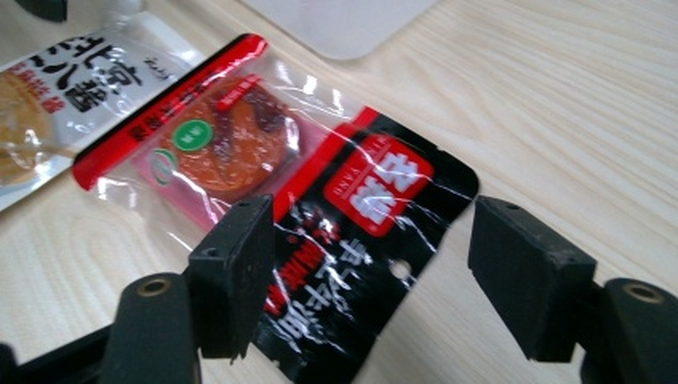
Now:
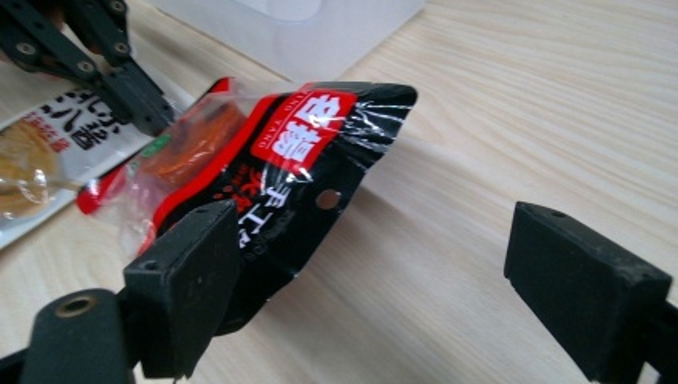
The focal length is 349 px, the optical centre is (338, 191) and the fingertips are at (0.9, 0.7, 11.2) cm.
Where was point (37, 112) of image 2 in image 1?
[27, 64]
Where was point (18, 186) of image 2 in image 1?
[7, 149]
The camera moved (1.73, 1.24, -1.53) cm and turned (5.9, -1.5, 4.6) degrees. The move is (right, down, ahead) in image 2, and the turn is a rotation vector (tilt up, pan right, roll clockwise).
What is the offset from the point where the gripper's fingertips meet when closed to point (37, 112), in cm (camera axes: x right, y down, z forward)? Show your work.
Match in image 1: (27, 64)
Lens distortion: small
Corrected for the turn = (27, 64) rotated by (-5.9, 1.5, -4.6) degrees = (44, 129)
Parallax in y = 129 − 112 = 17 px
Pixels from centre = 129 − 191 = -62 px
Depth = (focal length × move down − pixels from centre × move ahead) / parallax = (349 × 1.24 − (-62) × (-1.53)) / 17 = (432.76 − 94.86) / 17 = 337.9 / 17 = 19.9 cm
Right of the camera ≈ -17.4 cm
Down from the camera ≈ -4.6 cm
Offset = (right, down, depth) − fingertips = (-17.4, -4.6, 19.9) − (0.9, 0.7, 11.2) = (-18.3, -5.3, 8.7) cm
Is that point where the fingertips would close? no
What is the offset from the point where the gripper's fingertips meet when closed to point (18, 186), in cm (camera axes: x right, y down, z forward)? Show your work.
Match in image 1: (7, 149)
Lens distortion: small
Corrected for the turn = (7, 149) rotated by (-5.9, 1.5, -4.6) degrees = (24, 211)
Parallax in y = 211 − 186 = 25 px
Pixels from centre = 211 − 191 = 20 px
Depth = (focal length × move down − pixels from centre × move ahead) / parallax = (349 × 1.24 − 20 × (-1.53)) / 25 = (432.76 − (-30.6)) / 25 = 463.36 / 25 = 18.5 cm
Right of the camera ≈ -17.2 cm
Down from the camera ≈ -0.3 cm
Offset = (right, down, depth) − fingertips = (-17.2, -0.3, 18.5) − (0.9, 0.7, 11.2) = (-18.1, -1.0, 7.3) cm
Is that point where the fingertips would close? no
